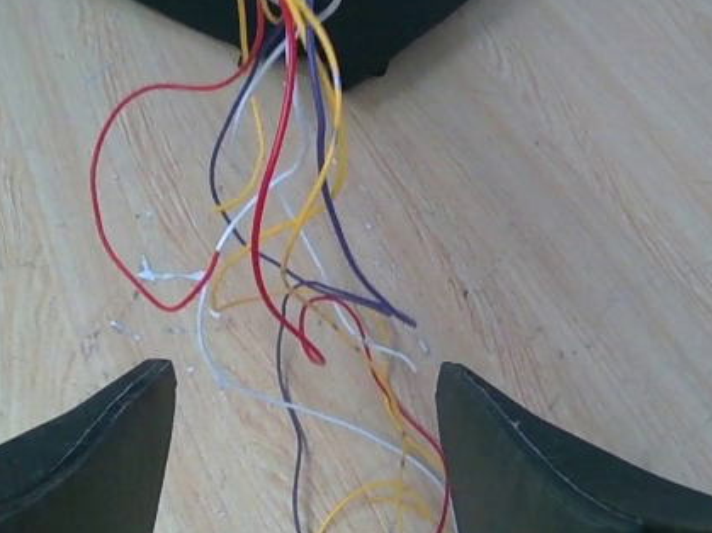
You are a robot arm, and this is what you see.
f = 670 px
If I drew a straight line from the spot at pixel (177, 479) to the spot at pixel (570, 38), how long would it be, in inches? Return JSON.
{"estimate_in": 15.8}

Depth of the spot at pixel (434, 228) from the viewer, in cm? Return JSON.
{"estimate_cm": 39.3}

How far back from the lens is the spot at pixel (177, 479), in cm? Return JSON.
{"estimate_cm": 30.2}

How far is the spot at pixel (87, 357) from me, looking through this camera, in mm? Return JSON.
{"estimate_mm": 330}

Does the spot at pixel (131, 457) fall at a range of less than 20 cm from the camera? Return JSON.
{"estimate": true}

